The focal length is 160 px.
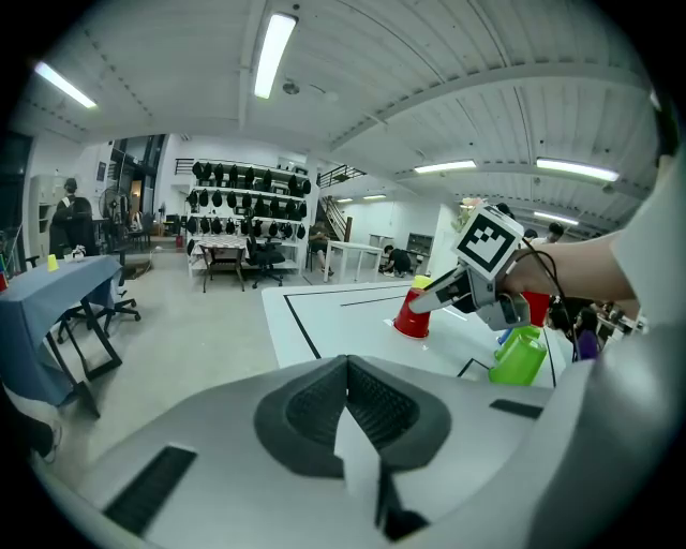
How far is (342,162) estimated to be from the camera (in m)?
3.284

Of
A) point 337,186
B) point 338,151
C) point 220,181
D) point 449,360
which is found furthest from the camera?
point 337,186

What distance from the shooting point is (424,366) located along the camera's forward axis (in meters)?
0.200

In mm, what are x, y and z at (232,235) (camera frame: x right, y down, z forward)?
(-1780, -667, 2241)

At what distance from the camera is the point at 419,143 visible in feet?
7.635

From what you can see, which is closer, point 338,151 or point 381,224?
point 338,151

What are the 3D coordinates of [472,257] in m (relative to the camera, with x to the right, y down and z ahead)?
(0.160, -0.024, 0.170)

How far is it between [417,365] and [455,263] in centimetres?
51.2

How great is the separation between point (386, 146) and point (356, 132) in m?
0.813

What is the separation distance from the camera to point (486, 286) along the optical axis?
0.170m

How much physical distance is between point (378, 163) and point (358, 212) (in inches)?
74.14

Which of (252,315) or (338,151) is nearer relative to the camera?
(252,315)

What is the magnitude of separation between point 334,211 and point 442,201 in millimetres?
3384

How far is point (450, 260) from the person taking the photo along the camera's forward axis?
55.6 cm

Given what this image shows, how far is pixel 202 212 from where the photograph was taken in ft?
6.429

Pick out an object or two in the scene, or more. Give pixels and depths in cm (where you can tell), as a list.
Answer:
- upturned red cup (413, 318): 26.2 cm
- green cup (518, 357)

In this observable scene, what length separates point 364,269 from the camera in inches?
167.82

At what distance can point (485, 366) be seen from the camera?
19.6cm
